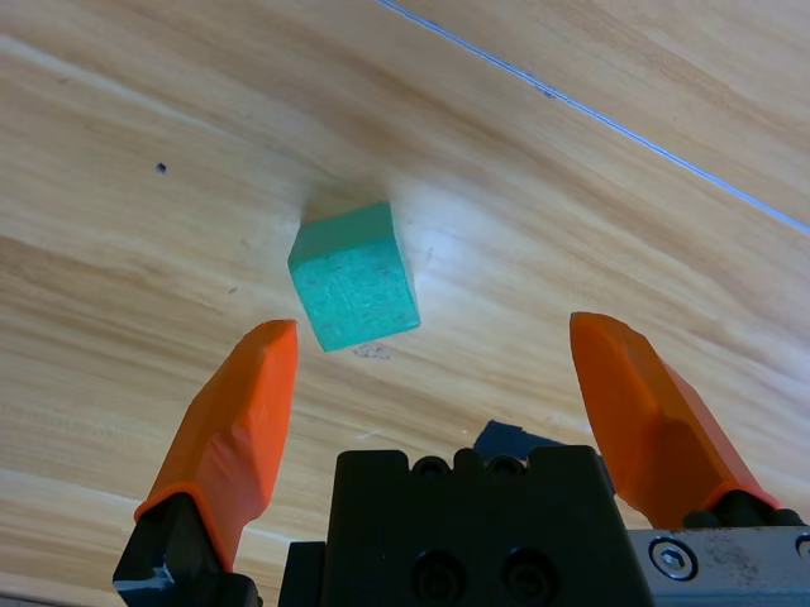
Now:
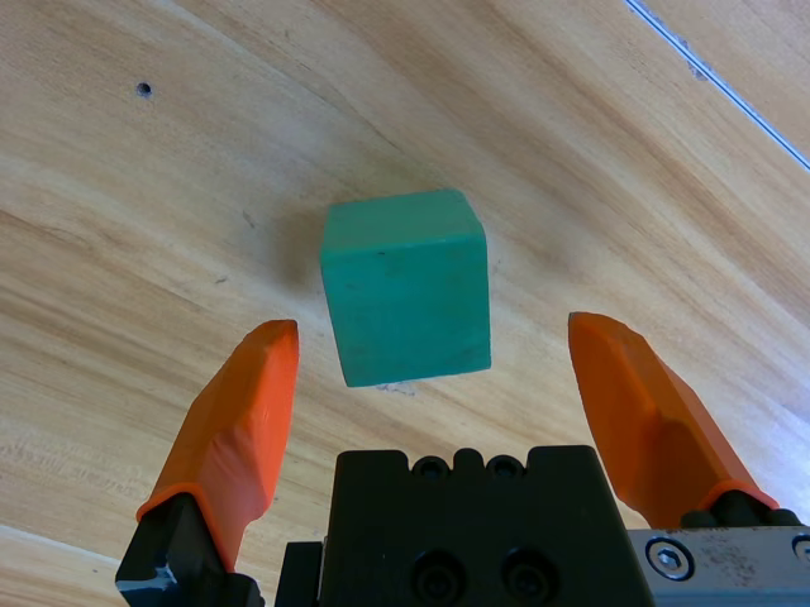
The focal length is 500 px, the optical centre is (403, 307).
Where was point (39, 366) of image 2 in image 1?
[116, 368]
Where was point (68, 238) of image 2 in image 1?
[125, 275]
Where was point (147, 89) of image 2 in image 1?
[163, 167]
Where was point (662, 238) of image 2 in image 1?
[552, 214]
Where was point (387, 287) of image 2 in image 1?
[337, 279]
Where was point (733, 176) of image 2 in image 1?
[595, 161]
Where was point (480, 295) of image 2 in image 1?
[400, 276]
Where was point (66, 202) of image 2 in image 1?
[121, 251]
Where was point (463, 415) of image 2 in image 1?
[430, 369]
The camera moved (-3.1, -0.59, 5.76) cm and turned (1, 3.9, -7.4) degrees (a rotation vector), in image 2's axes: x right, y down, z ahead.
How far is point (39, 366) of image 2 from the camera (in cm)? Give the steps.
Same point in image 1: (116, 368)
Lens distortion: small
Without the rotation = (116, 368) rotated by (-1, -3.9, 7.4) degrees = (62, 338)
Parallax in y = 338 - 366 = -28 px
Pixels from centre = 338 - 307 = 31 px
Depth = (focal length * move down - pixels from centre * move ahead) / parallax = (500 * (-0.59) - 31 * 5.76) / (-28) = (-295 - 178.56) / (-28) = -473.56 / (-28) = 16.9 cm
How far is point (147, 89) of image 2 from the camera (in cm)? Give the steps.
Same point in image 1: (163, 167)
Lens distortion: small
Without the rotation = (163, 167) rotated by (-1, -3.9, 7.4) degrees = (142, 139)
Parallax in y = 139 - 89 = 50 px
Pixels from centre = 139 - 307 = -168 px
Depth = (focal length * move down - pixels from centre * move ahead) / parallax = (500 * (-0.59) - (-168) * 5.76) / 50 = (-295 - (-967.68)) / 50 = 672.68 / 50 = 13.5 cm
